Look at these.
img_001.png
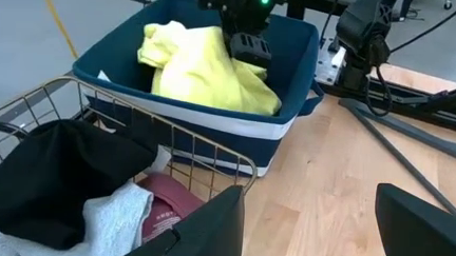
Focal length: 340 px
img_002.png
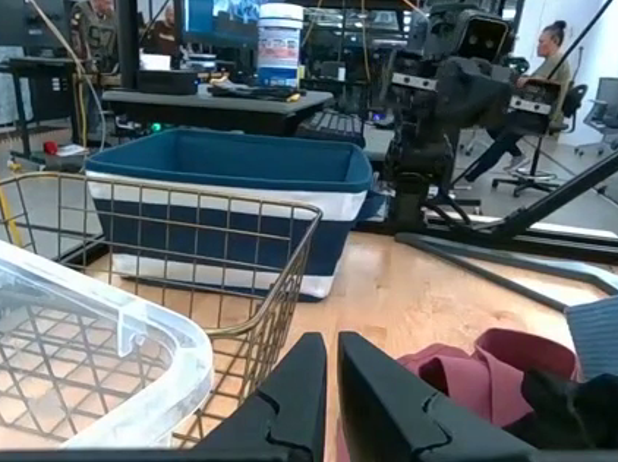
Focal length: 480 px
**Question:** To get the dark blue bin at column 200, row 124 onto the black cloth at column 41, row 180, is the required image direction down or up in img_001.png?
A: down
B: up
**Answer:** A

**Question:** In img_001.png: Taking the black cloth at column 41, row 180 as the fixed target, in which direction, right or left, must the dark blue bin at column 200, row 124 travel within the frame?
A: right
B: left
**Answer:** B

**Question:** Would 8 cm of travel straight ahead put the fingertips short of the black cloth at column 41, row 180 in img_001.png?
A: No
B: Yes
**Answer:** B

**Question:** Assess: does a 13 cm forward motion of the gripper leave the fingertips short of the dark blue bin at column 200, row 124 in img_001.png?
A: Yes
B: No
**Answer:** A

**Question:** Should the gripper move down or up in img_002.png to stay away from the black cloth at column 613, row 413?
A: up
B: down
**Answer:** A

